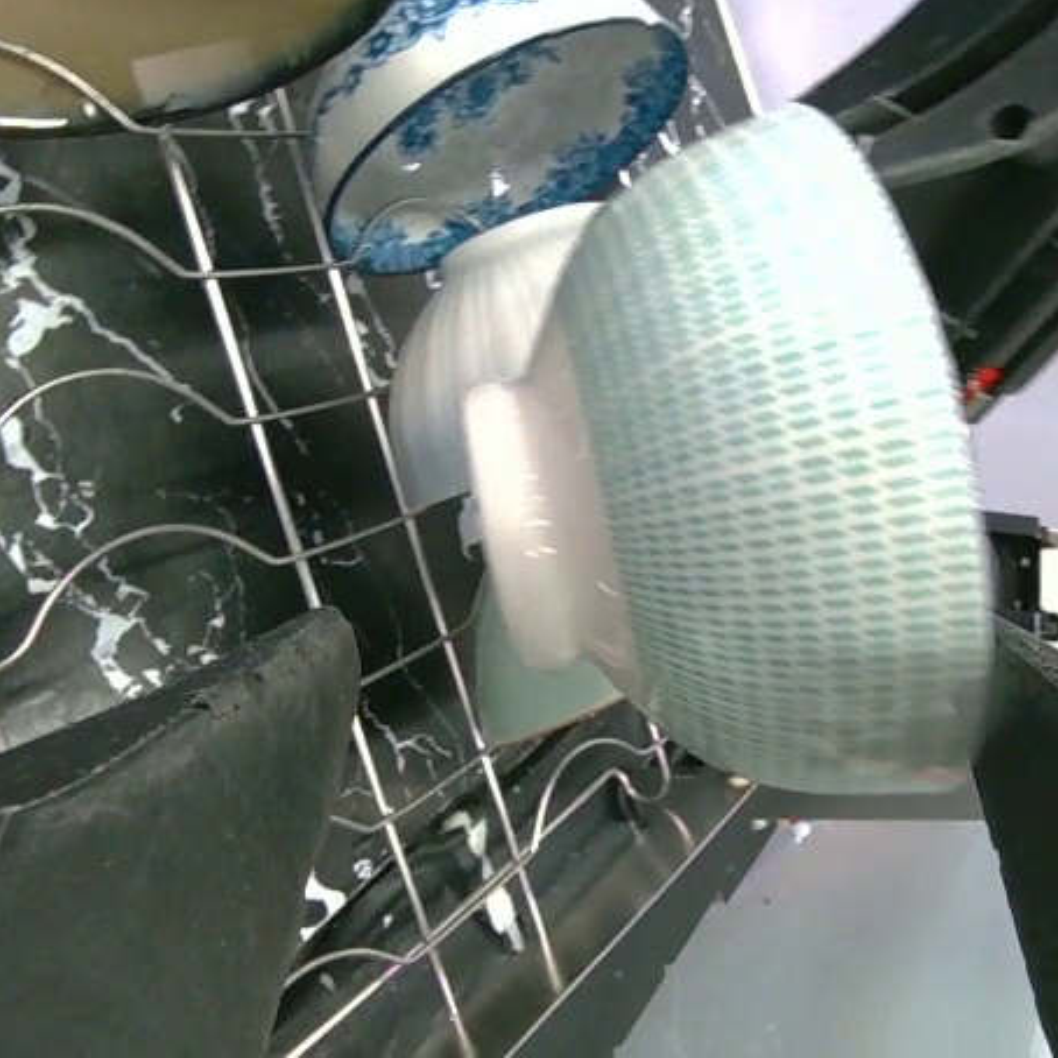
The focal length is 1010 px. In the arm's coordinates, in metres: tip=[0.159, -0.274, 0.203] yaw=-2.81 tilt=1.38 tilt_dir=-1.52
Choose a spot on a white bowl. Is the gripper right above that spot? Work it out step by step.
White bowl: at (478, 325)
Where the gripper would land: (38, 726)
Gap right in the picture ≈ 0.036 m
Gap up in the picture ≈ 0.096 m
Picture right, in the arm's axes = (cos(yaw), sin(yaw)) = (cos(-2.81), sin(-2.81)) = (-0.946, -0.326)
Picture up, in the arm's axes = (-sin(yaw), cos(yaw)) = (0.326, -0.946)
Move = gap right · picture right + gap up · picture up = 0.036 · (-0.946, -0.326) + 0.096 · (0.326, -0.946) = (-0.003, -0.103) m
Goal = tip + move = (0.159, -0.274) + (-0.003, -0.103) = (0.156, -0.377) m
Distance to move = √((-0.003)² + (-0.103)²) = 0.103 m
Lined up (within 0.02 m)? 0.103 ≥ 0.02, so no
